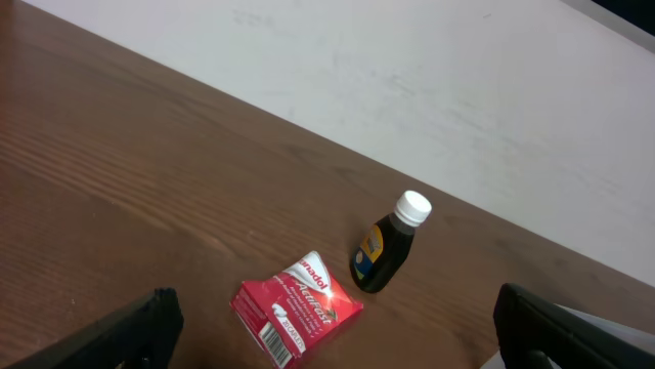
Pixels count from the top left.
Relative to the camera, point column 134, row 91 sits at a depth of four hundred seventy-two millimetres.
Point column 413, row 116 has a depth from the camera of five hundred eighty millimetres.
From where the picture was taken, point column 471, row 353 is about three hundred forty millimetres away.
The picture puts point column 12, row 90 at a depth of three hundred sixty-nine millimetres.
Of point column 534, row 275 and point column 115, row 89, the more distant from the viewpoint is point column 534, row 275.
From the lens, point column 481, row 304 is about four hundred thirteen millimetres away.
